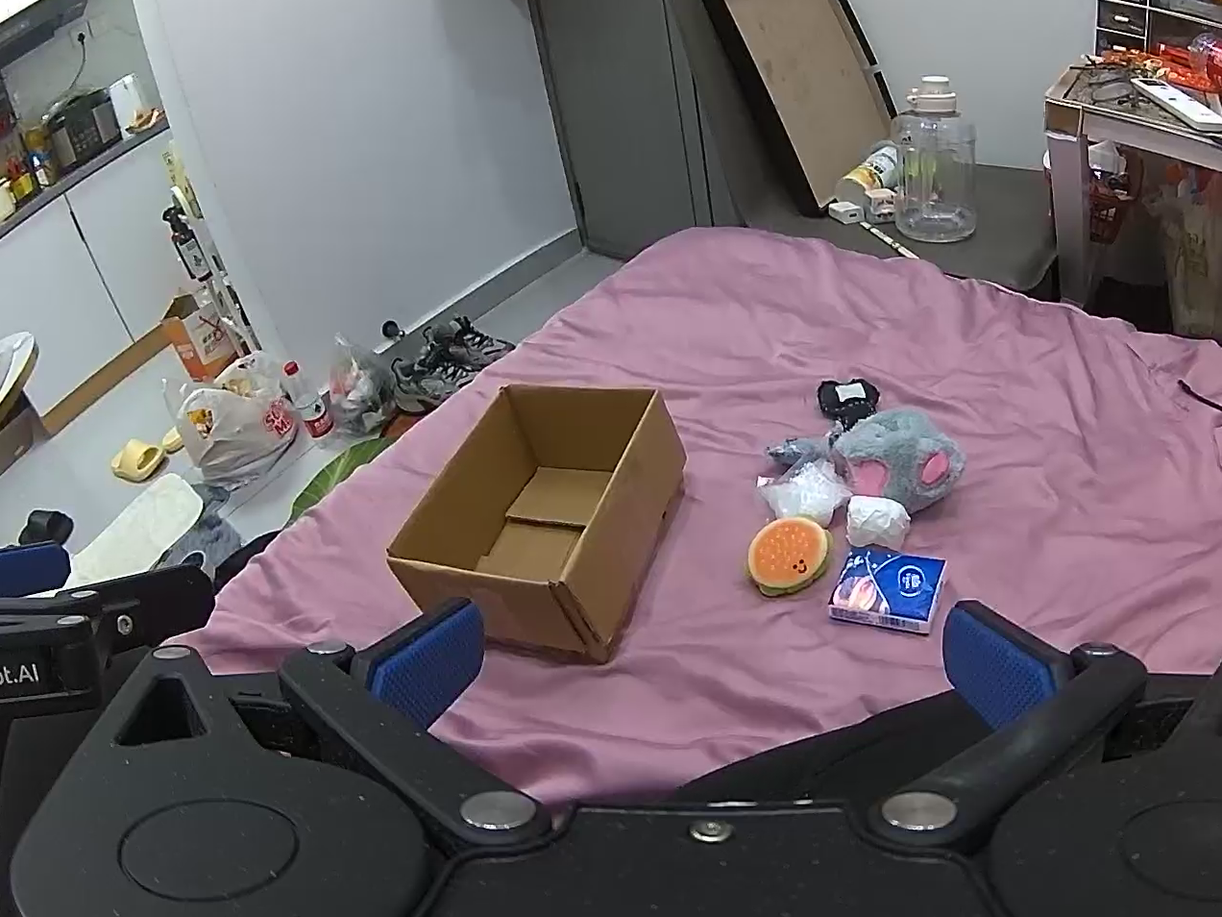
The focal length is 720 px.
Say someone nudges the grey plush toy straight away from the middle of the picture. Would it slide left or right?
Right.
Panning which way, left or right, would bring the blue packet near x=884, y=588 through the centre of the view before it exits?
Right.
